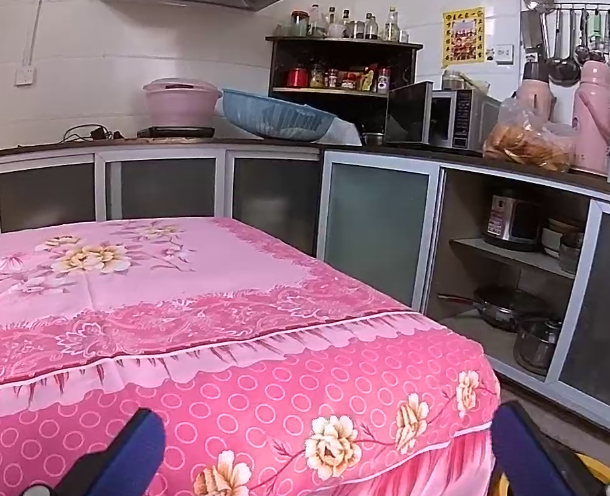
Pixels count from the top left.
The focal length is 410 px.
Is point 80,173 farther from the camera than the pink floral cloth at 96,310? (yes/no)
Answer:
Yes
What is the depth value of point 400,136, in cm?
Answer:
Around 162.1 centimetres
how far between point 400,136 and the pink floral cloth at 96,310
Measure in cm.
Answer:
Around 147.4 centimetres
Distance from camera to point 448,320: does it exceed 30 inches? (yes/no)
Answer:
Yes
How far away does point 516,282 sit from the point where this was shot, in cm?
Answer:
Around 157.6 centimetres
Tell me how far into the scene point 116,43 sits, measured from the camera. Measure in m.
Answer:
Around 1.639 metres
